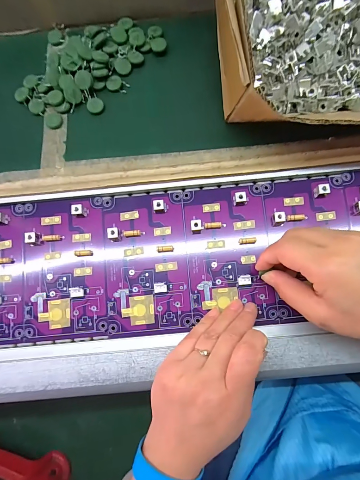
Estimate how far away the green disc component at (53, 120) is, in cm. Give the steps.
Endpoints: (43, 120), (63, 120)
True size ≈ 2.1 cm
Size in pixels = 63 − 43 = 20 px
Focal length ≈ 270 px
Depth = focal length × true size ÷ size in pixels = 270 × 2.1 ÷ 20 = 28.4 cm
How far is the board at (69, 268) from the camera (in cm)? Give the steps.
Endpoints: (64, 200), (65, 338)
True size ≈ 14.0 cm
Size in pixels = √((65 − 64)² + (338 − 200)²) = 138 px
Depth = focal length × true size ÷ size in pixels = 270 × 14.0 ÷ 138 = 27.4 cm
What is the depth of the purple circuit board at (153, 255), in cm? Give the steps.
Endpoints: (139, 194), (150, 334)
True size ≈ 14.2 cm
Size in pixels = √((150 − 139)² + (334 − 194)²) = 140 px
Depth = focal length × true size ÷ size in pixels = 270 × 14.2 ÷ 140 = 27.4 cm
